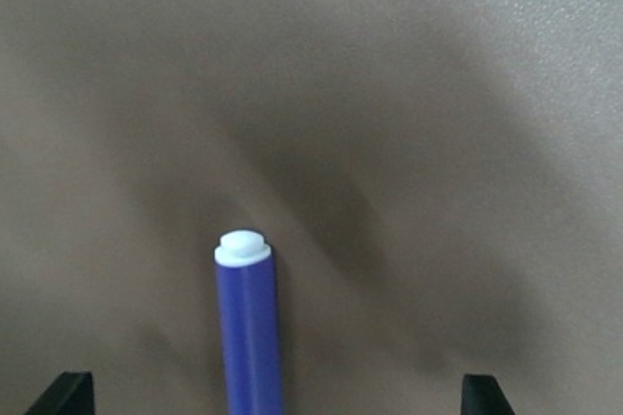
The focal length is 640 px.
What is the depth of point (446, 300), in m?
0.170
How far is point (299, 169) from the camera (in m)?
0.169
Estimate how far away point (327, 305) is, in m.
0.176
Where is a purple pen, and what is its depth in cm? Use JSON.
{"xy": [250, 389], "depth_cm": 18.0}
